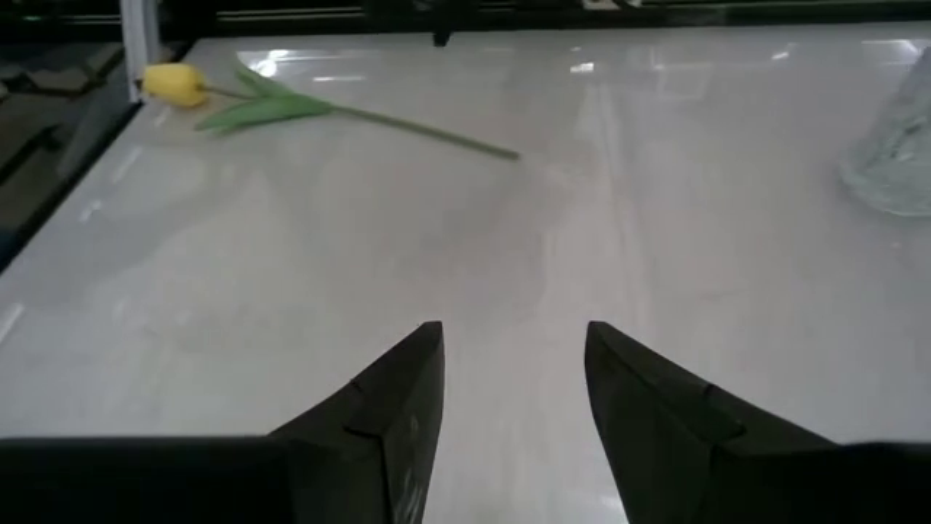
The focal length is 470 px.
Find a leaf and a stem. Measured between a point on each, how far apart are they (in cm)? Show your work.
Leaf: pixel (266, 109), depth ≈ 39.4 cm
Stem: pixel (367, 115), depth ≈ 38.7 cm
Gap in the image plane ≈ 8.7 cm
Depth gap = 39.4 - 38.7 = 0.7 cm
Total distance = √(gap in the image plane² + depth gap²) = √(8.7² + 0.7²) = 8.7 cm
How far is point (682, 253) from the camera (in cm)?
28.0
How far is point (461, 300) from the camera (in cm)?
27.4
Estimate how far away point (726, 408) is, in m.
0.066
